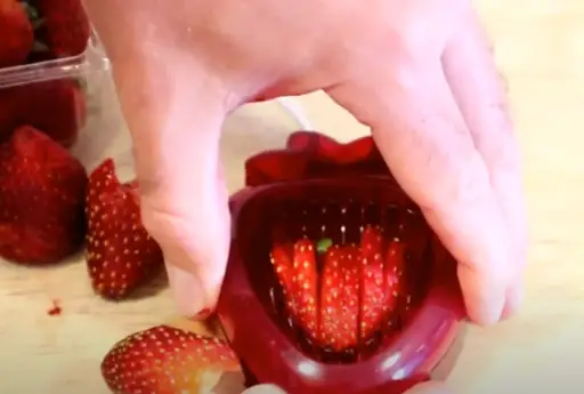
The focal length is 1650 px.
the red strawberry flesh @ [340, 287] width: 35 millimeters
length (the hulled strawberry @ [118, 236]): 40 millimeters
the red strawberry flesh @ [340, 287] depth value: 468 millimeters
